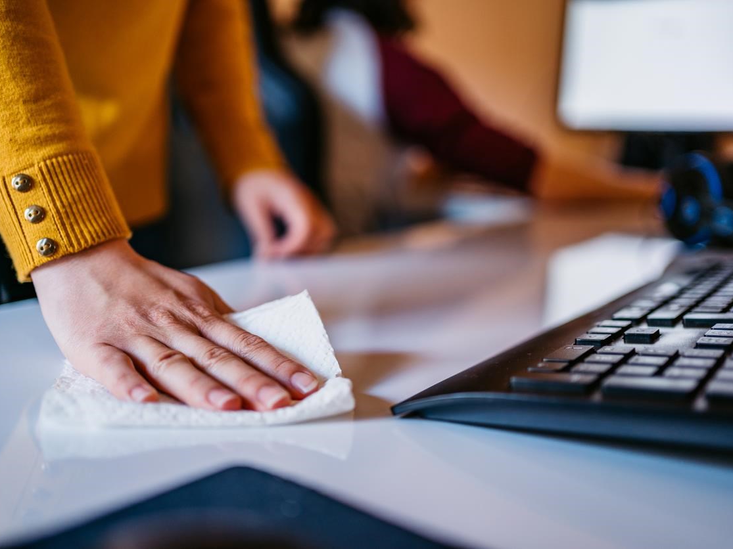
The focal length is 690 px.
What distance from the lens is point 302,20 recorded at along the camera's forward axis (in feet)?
4.47

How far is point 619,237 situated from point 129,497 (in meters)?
0.91

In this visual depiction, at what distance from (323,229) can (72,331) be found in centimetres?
55

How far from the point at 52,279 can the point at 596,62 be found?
189 centimetres

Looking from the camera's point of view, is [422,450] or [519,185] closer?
[422,450]

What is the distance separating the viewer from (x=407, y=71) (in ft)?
4.31

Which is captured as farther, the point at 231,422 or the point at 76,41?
the point at 76,41

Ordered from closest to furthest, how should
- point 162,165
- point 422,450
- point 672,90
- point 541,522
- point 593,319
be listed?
point 541,522, point 422,450, point 593,319, point 162,165, point 672,90

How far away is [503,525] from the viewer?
242mm

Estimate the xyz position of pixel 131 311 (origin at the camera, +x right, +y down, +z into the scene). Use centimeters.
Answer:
(-13, 2, 37)

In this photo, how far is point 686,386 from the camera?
276 mm

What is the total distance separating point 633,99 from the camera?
6.35 feet

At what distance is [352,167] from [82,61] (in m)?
0.82

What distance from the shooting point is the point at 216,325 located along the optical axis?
0.38m

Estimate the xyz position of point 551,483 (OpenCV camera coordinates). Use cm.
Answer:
(7, 8, 27)

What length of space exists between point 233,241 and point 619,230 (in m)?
0.63

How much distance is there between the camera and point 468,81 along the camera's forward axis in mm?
2396

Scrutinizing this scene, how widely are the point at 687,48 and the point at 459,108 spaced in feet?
2.76

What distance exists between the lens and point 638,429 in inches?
10.8

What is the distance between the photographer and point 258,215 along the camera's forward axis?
2.81ft

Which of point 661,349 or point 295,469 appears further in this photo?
point 661,349

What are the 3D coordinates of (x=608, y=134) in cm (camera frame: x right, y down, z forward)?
(73, -42, 210)

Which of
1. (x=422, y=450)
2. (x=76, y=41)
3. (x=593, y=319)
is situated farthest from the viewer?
(x=76, y=41)
